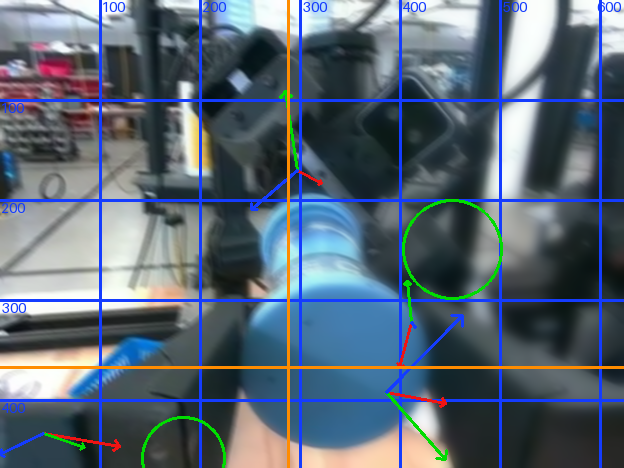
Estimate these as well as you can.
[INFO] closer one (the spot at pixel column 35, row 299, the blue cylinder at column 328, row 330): the blue cylinder at column 328, row 330
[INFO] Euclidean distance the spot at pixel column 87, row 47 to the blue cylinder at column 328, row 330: 5.6 m
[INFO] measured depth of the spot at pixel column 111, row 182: 4.7 m
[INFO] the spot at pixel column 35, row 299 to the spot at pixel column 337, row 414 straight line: 0.8 m
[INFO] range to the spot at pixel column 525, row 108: 3.8 m
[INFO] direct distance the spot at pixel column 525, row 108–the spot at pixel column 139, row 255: 3.5 m
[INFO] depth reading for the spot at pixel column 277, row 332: 0.1 m
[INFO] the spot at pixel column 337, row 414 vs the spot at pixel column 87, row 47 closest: the spot at pixel column 337, row 414
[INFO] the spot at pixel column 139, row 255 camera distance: 3.0 m
